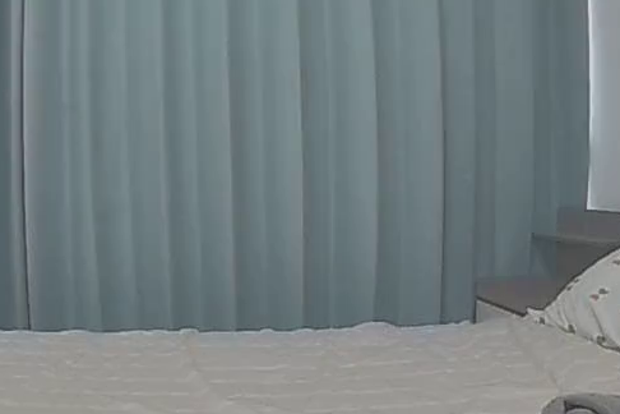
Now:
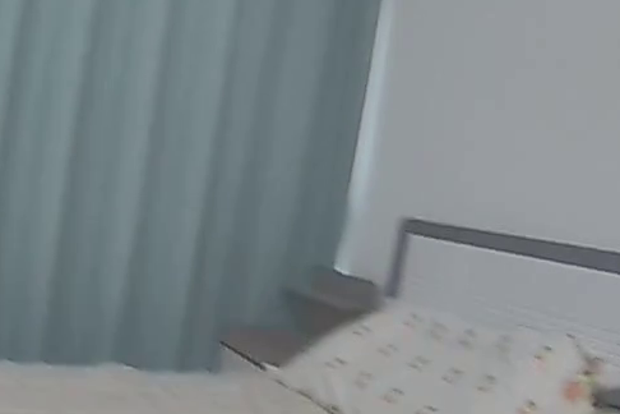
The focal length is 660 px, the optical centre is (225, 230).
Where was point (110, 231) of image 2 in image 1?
[352, 197]
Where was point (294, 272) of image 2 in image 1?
[541, 216]
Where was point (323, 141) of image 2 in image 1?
[550, 75]
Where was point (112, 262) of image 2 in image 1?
[359, 226]
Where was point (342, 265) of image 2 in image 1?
[591, 201]
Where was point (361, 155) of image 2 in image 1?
[591, 83]
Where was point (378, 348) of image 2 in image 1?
out of view
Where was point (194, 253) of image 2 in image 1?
[438, 207]
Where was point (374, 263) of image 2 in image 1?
out of view
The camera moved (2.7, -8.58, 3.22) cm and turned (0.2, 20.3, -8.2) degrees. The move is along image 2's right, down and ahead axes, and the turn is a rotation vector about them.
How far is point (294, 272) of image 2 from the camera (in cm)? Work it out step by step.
In image 1: (541, 216)
Lens distortion: too large to triangulate
Estimated depth ~ 207.8 cm
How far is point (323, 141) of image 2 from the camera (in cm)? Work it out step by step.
In image 1: (550, 75)
Lens distortion: too large to triangulate
Estimated depth ~ 203.1 cm
